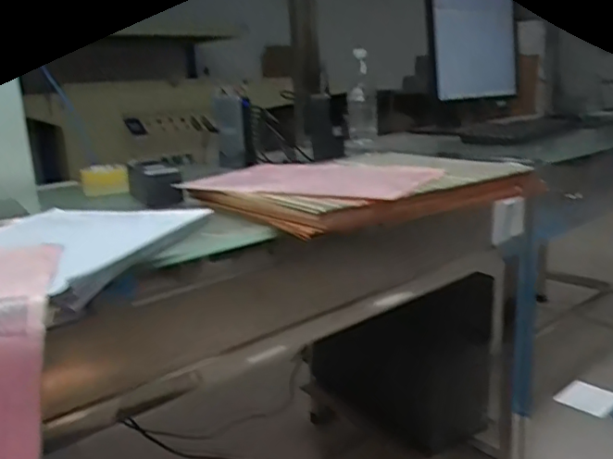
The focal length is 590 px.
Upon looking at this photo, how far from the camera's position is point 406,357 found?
58.35 inches

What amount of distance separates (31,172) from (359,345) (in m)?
0.863

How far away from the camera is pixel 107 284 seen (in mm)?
506

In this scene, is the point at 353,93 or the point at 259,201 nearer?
the point at 259,201

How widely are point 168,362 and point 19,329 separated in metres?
0.193

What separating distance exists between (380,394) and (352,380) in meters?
0.078

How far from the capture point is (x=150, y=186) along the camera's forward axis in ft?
2.594

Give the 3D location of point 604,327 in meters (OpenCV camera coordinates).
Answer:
(0.943, 0.309, 1.863)

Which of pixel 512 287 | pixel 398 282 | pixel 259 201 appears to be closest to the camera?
pixel 259 201

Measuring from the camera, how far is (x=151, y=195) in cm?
79.9

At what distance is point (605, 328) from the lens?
186.1 cm

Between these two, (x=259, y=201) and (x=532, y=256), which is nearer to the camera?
(x=259, y=201)

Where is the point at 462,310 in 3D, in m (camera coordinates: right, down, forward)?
(0.368, 0.191, 1.386)

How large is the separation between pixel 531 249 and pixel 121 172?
2.350ft

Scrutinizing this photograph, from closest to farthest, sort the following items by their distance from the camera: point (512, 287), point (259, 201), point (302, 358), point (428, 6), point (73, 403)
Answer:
point (73, 403) → point (259, 201) → point (512, 287) → point (428, 6) → point (302, 358)

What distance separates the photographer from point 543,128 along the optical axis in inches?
59.63

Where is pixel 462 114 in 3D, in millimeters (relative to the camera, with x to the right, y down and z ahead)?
(424, -313, 1598)

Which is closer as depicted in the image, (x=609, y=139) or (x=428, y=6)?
(x=428, y=6)

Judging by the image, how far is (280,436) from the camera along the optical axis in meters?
1.526

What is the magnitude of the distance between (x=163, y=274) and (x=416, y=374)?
1.014 meters

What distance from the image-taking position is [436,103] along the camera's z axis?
154.2cm

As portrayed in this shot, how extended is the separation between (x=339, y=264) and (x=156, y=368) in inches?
10.38

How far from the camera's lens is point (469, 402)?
1.410m
